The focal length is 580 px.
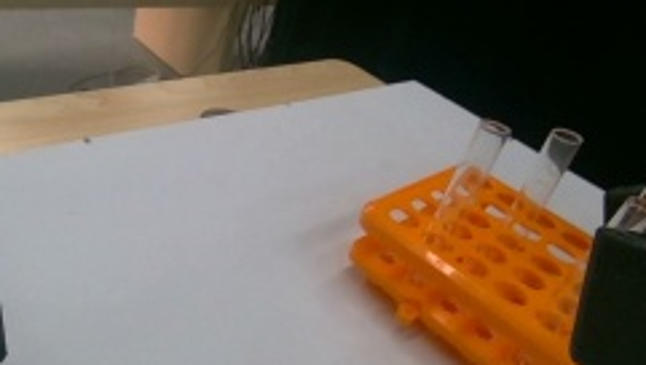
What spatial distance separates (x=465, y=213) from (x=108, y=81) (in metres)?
1.817

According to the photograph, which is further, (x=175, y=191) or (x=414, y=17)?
(x=414, y=17)

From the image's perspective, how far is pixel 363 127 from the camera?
1.771 ft

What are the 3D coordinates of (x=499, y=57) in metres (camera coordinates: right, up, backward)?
(0.347, 0.247, -1.274)

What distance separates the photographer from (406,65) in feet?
4.767

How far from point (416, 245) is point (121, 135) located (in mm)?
226

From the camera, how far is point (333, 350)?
0.303 m

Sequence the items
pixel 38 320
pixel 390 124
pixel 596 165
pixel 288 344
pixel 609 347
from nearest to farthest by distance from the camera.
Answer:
pixel 609 347
pixel 38 320
pixel 288 344
pixel 390 124
pixel 596 165

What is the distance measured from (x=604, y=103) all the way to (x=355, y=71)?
2.029ft

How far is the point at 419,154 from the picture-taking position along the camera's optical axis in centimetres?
52.7

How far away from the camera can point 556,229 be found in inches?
14.86

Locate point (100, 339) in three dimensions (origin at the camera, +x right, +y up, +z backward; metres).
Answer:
(-0.105, -0.074, -0.258)

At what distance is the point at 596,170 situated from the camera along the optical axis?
1158 millimetres

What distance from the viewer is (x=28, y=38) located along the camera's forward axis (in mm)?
2054

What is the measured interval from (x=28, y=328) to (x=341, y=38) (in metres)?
1.369

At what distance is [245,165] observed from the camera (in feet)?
1.404

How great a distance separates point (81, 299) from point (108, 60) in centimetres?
200.7

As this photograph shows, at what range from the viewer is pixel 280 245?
14.26 inches

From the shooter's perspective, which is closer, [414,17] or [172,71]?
[414,17]

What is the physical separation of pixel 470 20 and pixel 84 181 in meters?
1.107

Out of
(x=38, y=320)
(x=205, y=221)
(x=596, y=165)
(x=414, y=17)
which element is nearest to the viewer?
(x=38, y=320)

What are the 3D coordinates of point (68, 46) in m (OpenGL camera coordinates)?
(-0.945, 0.507, -2.090)

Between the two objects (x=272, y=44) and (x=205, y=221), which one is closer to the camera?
(x=205, y=221)
